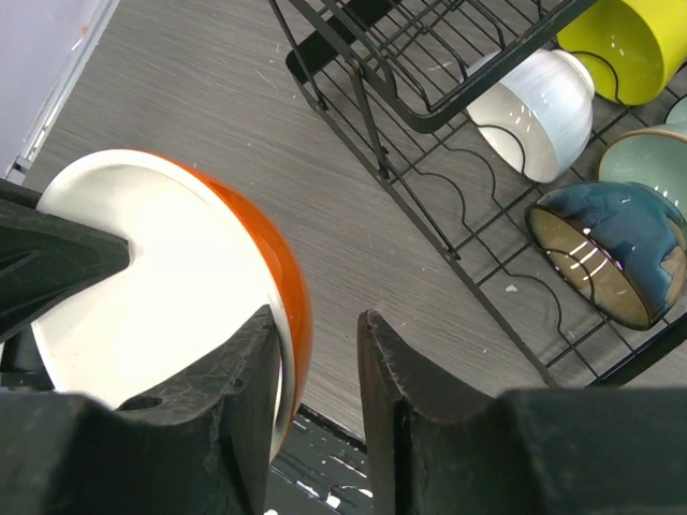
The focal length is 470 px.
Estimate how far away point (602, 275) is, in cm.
38.1
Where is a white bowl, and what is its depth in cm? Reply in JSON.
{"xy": [532, 101], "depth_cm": 33.1}
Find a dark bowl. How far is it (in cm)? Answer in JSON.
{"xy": [613, 247], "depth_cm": 30.0}
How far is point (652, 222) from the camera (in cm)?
30.4
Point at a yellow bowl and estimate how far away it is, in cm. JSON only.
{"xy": [629, 32], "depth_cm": 36.4}
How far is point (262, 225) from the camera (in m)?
0.14
